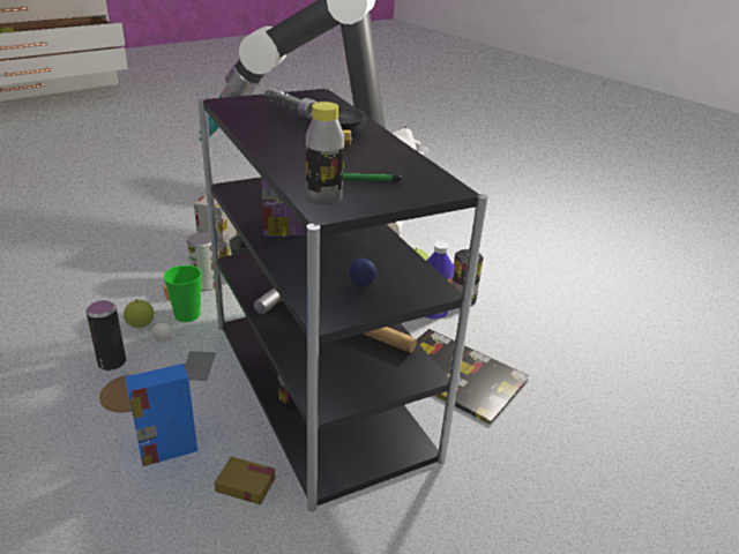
The camera is separated from the card at (199, 365) by 1274 mm.
The 3D distance between the bottle at (325, 155) and the box at (162, 413) comes to 517 mm.
The estimated depth of the spot at (263, 479) from the camera is 1017 mm.
